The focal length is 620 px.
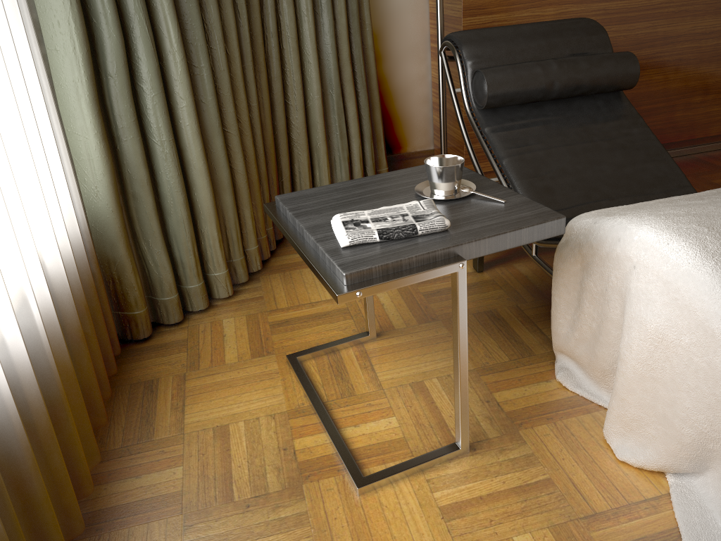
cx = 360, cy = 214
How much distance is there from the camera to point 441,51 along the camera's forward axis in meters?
2.28

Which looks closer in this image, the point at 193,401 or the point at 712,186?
the point at 193,401

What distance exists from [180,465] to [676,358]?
111 centimetres

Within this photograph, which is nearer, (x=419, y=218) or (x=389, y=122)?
(x=419, y=218)

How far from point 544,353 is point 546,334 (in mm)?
97

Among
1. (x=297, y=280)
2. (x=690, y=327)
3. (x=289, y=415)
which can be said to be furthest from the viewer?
(x=297, y=280)

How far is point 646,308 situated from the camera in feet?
4.14

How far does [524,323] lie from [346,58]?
4.52 feet

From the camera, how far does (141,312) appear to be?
1.92 meters

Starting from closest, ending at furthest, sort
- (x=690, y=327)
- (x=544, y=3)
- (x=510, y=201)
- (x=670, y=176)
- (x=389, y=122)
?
1. (x=690, y=327)
2. (x=510, y=201)
3. (x=670, y=176)
4. (x=544, y=3)
5. (x=389, y=122)

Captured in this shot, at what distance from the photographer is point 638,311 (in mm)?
1285

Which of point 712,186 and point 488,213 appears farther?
point 712,186

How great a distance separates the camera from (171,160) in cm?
189

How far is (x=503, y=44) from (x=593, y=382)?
1.16m

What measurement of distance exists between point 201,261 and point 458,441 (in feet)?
3.58

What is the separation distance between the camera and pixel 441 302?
2.05m

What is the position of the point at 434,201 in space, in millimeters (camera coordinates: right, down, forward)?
(176, -32, 1477)

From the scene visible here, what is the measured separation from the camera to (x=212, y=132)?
203 centimetres

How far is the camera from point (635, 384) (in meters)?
1.32

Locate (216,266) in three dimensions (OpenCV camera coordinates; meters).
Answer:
(-0.49, 0.18, 2.10)

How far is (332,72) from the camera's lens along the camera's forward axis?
261 cm

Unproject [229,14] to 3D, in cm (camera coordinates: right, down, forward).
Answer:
(-43, -66, 207)

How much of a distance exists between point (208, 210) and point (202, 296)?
11.3 inches
